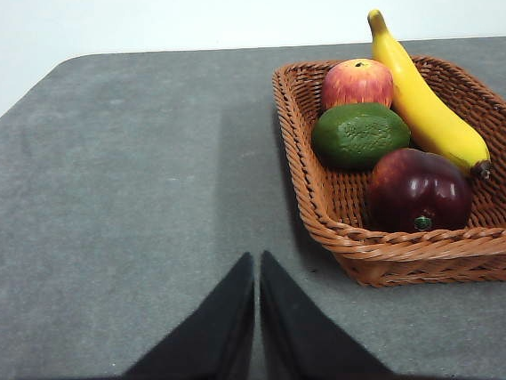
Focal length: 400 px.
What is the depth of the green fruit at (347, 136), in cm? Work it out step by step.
Actual span ~ 8.0 cm
Edge pixels: (312, 139), (409, 132)
Span in the image = sqrt((409 - 312)**2 + (139 - 132)**2) = 97 px
Depth = focal length * actual span / span in the image = 400 * 8.0 / 97 = 33.0 cm
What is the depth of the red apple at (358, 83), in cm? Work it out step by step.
Actual span ~ 6.5 cm
Edge pixels: (322, 85), (392, 82)
Span in the image = sqrt((392 - 322)**2 + (85 - 82)**2) = 70 px
Depth = focal length * actual span / span in the image = 400 * 6.5 / 70 = 37.1 cm
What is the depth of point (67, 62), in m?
0.67
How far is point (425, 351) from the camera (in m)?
0.22
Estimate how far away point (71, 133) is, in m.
0.45
